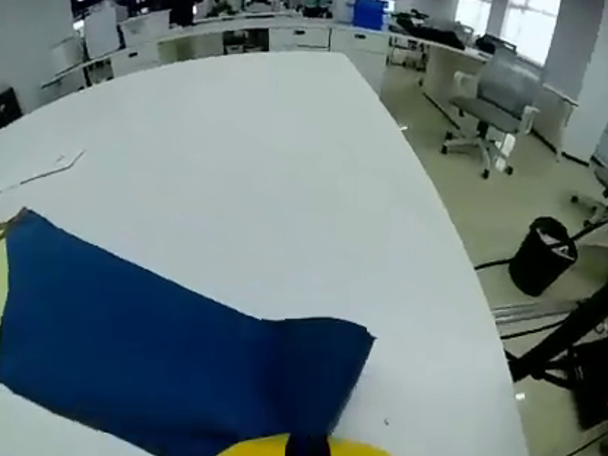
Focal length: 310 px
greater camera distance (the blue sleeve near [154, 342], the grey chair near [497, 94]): the grey chair
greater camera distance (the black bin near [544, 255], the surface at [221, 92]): the black bin near [544, 255]
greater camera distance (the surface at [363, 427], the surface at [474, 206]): the surface at [474, 206]
